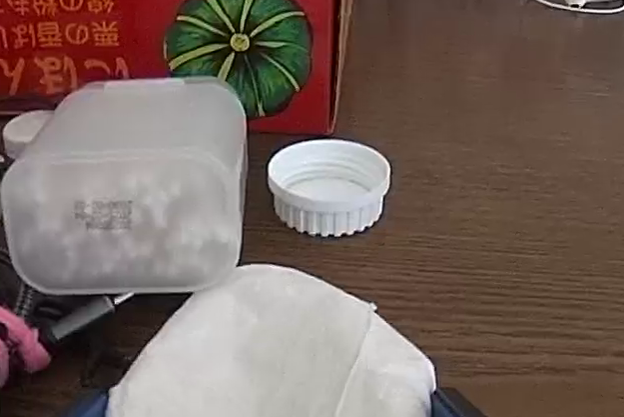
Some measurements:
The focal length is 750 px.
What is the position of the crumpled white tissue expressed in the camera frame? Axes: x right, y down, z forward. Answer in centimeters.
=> (0.0, 3.1, 12.6)
